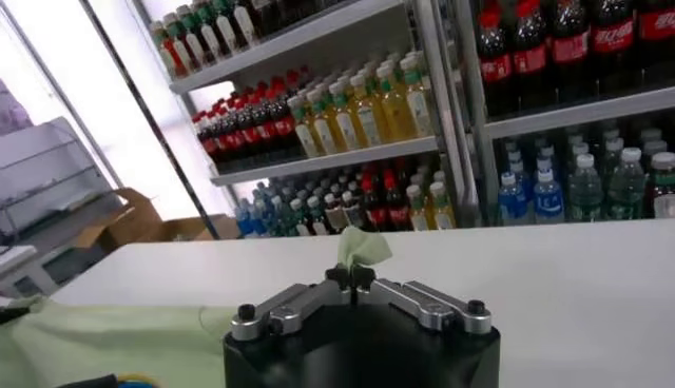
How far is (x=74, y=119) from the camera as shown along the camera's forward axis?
105.88 inches

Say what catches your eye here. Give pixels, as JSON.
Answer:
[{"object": "green fabric", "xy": [362, 250]}]

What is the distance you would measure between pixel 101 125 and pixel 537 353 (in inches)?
122.78

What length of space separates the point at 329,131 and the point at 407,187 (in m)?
0.290

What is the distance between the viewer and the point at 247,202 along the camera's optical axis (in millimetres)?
1421

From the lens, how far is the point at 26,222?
2604 mm

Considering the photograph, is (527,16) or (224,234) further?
(224,234)

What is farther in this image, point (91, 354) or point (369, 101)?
point (369, 101)

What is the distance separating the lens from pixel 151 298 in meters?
0.525

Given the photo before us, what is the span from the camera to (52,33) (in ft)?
7.579

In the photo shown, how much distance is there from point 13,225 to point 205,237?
1554mm

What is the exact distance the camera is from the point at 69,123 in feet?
8.968

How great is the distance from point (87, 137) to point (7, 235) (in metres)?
0.881

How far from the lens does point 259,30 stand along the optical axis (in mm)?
1012

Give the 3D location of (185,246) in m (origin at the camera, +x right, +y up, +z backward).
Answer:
(-0.295, -0.090, -0.657)

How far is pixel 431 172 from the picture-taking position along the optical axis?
43.21 inches

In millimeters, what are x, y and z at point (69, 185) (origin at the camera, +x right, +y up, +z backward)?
(-2215, 107, -2816)

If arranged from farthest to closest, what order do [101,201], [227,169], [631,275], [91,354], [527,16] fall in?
[101,201] > [227,169] > [527,16] > [91,354] > [631,275]
